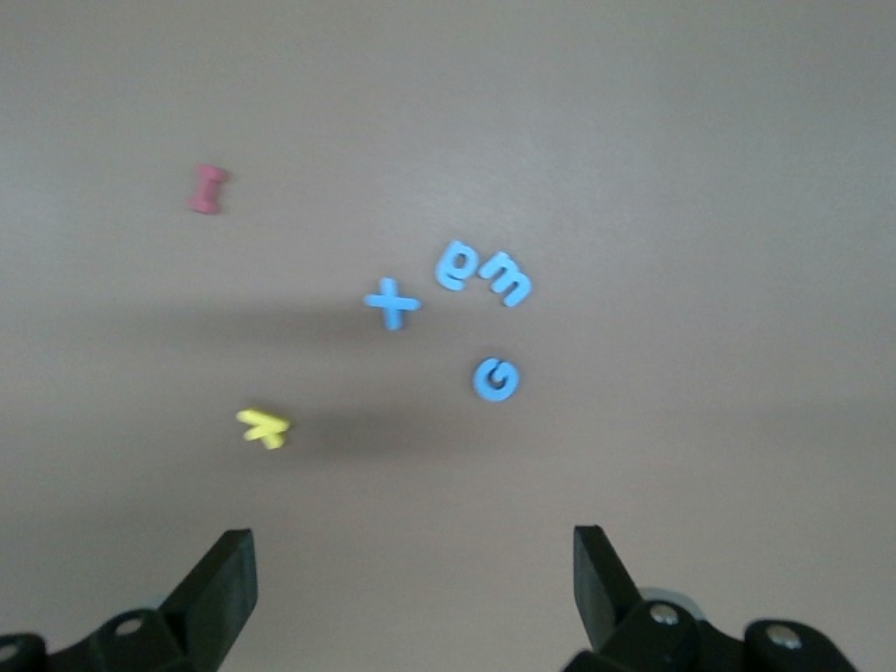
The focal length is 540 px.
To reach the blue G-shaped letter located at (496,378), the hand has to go right.
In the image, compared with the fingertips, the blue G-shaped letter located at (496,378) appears higher.
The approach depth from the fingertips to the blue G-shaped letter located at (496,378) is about 24.4 cm.
